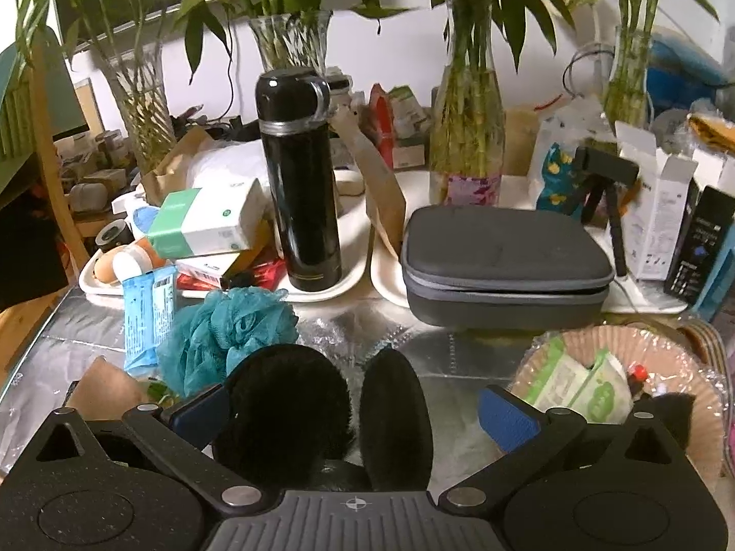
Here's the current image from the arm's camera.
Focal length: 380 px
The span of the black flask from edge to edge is 6.2 centimetres.
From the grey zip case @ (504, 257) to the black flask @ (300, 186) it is 19.9 centimetres.
